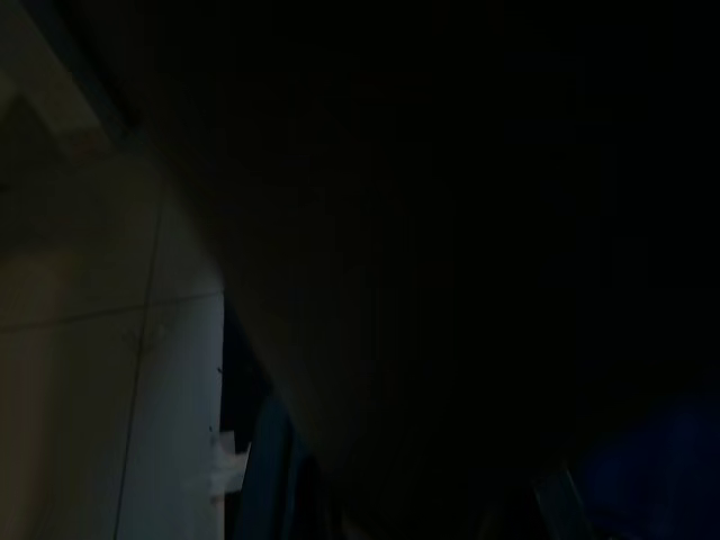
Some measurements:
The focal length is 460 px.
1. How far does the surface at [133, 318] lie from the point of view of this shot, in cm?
approx. 79.9 cm
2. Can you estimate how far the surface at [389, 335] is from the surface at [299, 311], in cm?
approx. 1.6 cm
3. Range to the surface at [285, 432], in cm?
approx. 7.2 cm
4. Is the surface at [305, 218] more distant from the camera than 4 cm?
yep
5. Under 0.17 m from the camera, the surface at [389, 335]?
yep
